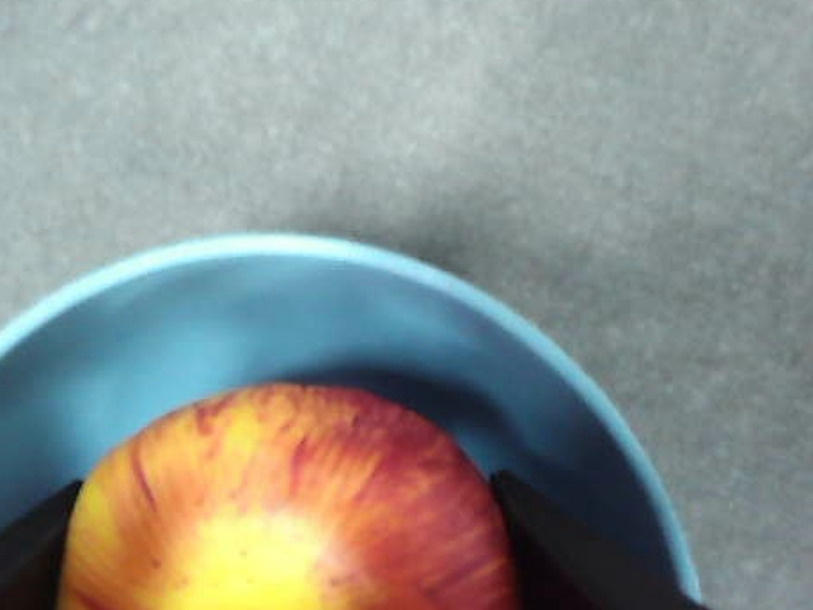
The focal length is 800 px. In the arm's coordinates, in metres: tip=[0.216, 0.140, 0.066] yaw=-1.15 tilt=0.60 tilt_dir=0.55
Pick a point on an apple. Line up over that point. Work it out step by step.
Apple: pixel (288, 563)
Going straight down, the gripper lands at: (295, 503)
Error right in the image ≈ 0.001 m
Error up in the image ≈ -0.007 m
Image right, in the arm's axes = (cos(yaw), sin(yaw)) = (cos(-1.15), sin(-1.15)) = (0.408, -0.913)
Image up, in the arm's axes = (-sin(yaw), cos(yaw)) = (0.913, 0.408)
Move = error right · image right + error up · image up = 0.001 · (0.408, -0.913) + (-0.007) · (0.913, 0.408) = (-0.006, -0.004) m
Goal = tip + move = (0.216, 0.140) + (-0.006, -0.004) = (0.210, 0.136) m
Length of the move = √((-0.006)² + (-0.004)²) = 0.007 m
Lined up to begin with (within 0.02 m)? 0.007 < 0.02, so yes
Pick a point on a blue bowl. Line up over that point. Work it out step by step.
Blue bowl: pixel (171, 327)
Going straight down, the gripper lands at: (295, 503)
Error right in the image ≈ -0.022 m
Error up in the image ≈ 0.029 m
Image right, in the arm's axes = (cos(yaw), sin(yaw)) = (cos(-1.15), sin(-1.15)) = (0.408, -0.913)
Image up, in the arm's axes = (-sin(yaw), cos(yaw)) = (0.913, 0.408)
Move = error right · image right + error up · image up = -0.022 · (0.408, -0.913) + 0.029 · (0.913, 0.408) = (0.018, 0.032) m
Goal = tip + move = (0.216, 0.140) + (0.018, 0.032) = (0.234, 0.172) m
Length of the move = √(0.018² + 0.032²) = 0.037 m
Lined up to begin with (within 0.02 m)? 0.037 ≥ 0.02, so no
